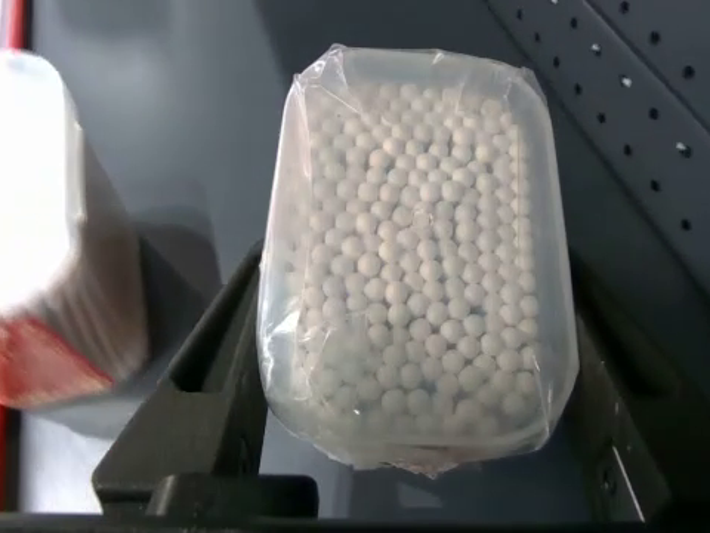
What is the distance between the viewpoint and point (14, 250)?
0.409 feet

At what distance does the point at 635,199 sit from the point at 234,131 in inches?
8.14

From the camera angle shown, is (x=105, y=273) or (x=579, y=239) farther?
(x=579, y=239)

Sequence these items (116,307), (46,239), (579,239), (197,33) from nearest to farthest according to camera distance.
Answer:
(46,239), (116,307), (579,239), (197,33)

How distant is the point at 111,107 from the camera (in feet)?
0.872

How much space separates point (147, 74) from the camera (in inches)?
11.12

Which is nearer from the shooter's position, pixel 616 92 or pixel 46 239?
pixel 46 239

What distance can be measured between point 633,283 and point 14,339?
23.5cm

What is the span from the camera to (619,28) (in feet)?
0.755

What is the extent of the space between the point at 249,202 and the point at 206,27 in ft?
0.480

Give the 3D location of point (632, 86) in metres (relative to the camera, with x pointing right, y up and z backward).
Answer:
(0.131, 0.085, -0.228)

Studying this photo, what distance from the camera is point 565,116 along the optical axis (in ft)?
0.897

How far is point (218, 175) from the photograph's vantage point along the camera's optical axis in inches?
9.71

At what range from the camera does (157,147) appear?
0.253 meters

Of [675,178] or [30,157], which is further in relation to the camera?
[675,178]

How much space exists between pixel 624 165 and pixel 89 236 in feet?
0.764

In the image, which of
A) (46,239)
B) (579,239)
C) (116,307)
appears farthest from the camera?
(579,239)

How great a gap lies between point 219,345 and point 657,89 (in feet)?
0.729

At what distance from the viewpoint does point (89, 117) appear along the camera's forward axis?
0.853 ft

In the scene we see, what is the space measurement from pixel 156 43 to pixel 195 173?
0.111m

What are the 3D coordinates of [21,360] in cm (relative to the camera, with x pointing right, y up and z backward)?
(-9.9, -2.8, -14.7)

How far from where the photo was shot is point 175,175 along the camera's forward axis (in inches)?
9.63

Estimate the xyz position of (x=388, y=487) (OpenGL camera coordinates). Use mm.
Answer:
(11, -75, -166)
